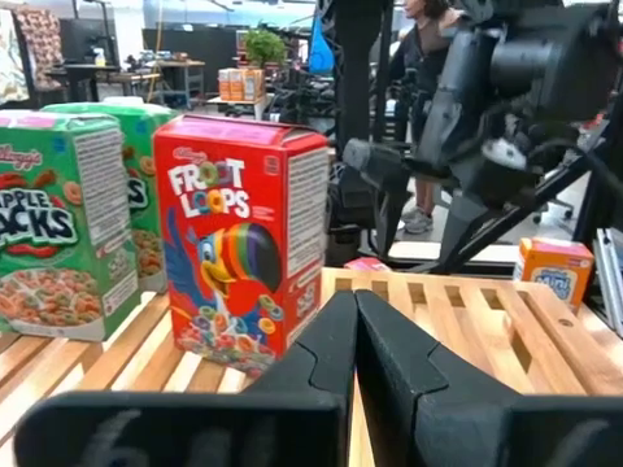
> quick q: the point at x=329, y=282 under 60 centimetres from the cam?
yep
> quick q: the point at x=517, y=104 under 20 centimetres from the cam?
nope
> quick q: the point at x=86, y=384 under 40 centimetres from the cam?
yep
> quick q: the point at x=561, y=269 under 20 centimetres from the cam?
nope
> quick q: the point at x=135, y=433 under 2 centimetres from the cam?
nope
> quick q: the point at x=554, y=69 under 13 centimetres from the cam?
nope
